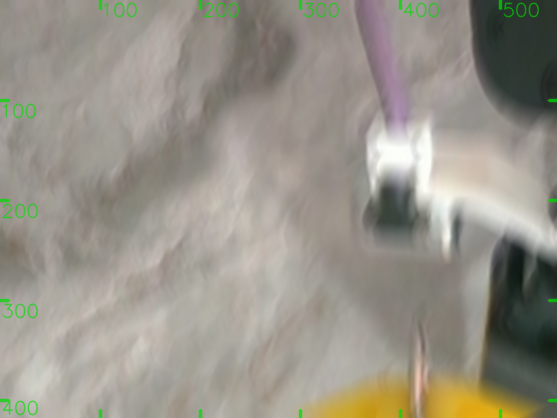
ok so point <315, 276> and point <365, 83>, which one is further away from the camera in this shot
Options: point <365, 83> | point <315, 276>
point <365, 83>
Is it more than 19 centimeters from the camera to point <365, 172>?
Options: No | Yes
Yes
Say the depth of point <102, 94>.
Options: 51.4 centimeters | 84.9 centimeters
51.4 centimeters
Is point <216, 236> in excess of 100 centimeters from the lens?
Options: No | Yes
No
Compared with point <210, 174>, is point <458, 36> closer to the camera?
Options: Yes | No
No
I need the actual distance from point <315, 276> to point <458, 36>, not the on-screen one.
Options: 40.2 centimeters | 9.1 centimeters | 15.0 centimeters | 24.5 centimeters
24.5 centimeters
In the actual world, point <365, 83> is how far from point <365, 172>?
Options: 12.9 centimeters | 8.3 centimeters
8.3 centimeters
